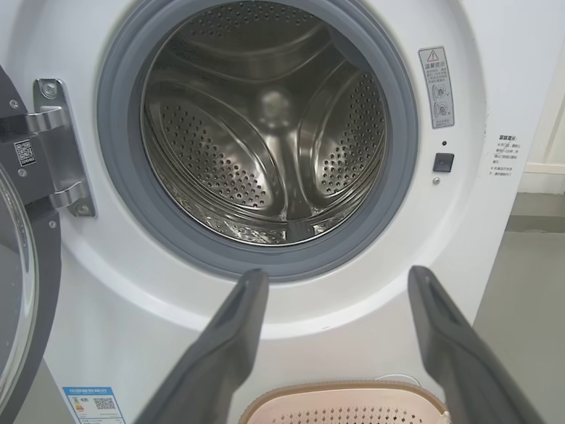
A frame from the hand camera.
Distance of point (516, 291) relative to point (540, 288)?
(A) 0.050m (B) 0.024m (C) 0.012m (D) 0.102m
(D)
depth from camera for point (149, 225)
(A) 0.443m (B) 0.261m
(A)
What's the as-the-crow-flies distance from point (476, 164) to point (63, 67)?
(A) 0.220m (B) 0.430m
(B)
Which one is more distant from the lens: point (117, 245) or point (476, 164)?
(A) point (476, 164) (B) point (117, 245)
(B)
